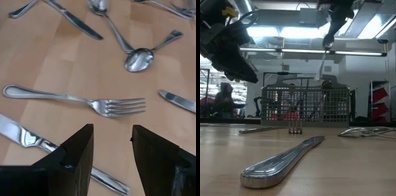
Calculate the end-effector-frame translation, excluding approach, that aligns the gripper with the knife at (23, 133). (Unit: inches) Format: JSON Count left and up as positive. -> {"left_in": 3.6, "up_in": -2.1}
How far laterally do the gripper fingers have to travel to be aligned with the fork at (78, 100)? (Unit: inches) Format: JSON Use signs: + is left. -> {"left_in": 1.1}
Along the tool's pointing axis, how far past the tip is the knife at (23, 133)? (Unit: inches) Format: JSON -> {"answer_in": 3.6}
Compute the distance along the gripper's forward axis from the finger tips to the fork at (78, 100). (Unit: inches) Format: JSON -> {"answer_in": 5.5}
